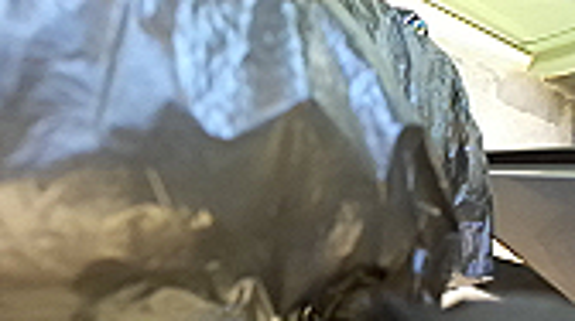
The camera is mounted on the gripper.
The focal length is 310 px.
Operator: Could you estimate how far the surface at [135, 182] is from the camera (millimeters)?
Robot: It's roughly 73 millimeters from the lens.
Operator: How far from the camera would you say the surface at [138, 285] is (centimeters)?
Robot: Roughly 7.7 centimeters from the viewpoint.
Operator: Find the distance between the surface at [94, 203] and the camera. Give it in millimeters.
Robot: Close to 68 millimeters.
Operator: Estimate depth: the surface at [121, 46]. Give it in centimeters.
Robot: Maybe 7.1 centimeters.
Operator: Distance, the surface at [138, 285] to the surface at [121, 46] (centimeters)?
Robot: Roughly 5.8 centimeters in a straight line.
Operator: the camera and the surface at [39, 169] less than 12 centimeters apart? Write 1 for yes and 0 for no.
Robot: 1
